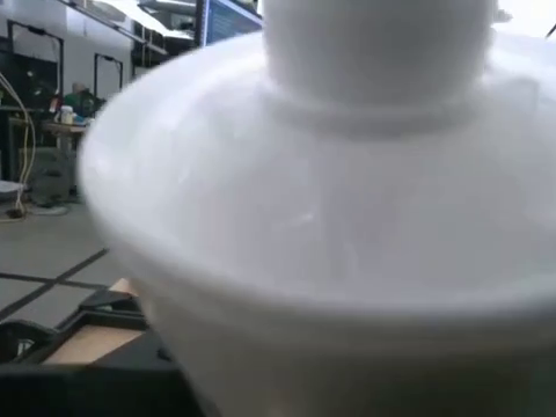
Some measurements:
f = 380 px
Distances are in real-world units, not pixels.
Operator: distance from the point at (61,144) to the point at (30,331)? Don't use digits.
Robot: four hundred twenty-seven centimetres
Operator: Between the point at (218,37) and the point at (82,36), how far is it? Don't use digits.
Robot: four hundred fifty-four centimetres
Operator: distance camera the point at (33,308)
Don't use digits.
Robot: two hundred twenty-seven centimetres
Operator: The point at (41,301) is how far from the point at (33,308)? Don't use digits.
Robot: nine centimetres
Operator: Am I right that the point at (82,36) is closer to the camera than the point at (218,37), or not? (yes/no)
Robot: no
Operator: Which one's nearer, the point at (210,33) or the point at (30,331)?
Robot: the point at (30,331)
Operator: please estimate depth for the point at (41,301)
Don't use digits.
Robot: two hundred thirty-five centimetres
Operator: How far into the scene is the point at (61,144), counting from the camera? Don't use digits.
Robot: four hundred twenty centimetres
